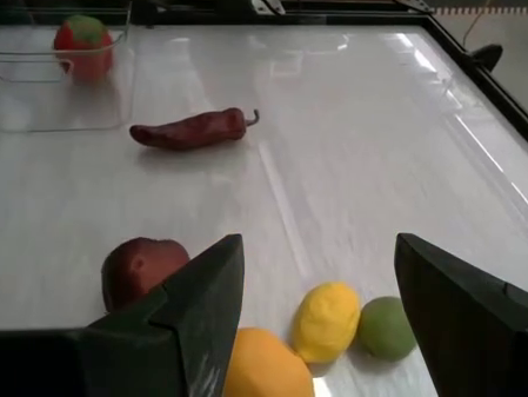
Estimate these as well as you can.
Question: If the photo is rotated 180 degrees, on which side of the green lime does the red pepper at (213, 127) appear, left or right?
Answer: Right

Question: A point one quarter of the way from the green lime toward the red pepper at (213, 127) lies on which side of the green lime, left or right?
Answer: Left

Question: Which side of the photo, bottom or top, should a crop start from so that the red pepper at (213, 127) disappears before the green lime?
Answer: Top

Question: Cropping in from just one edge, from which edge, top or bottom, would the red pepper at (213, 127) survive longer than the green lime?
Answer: Bottom

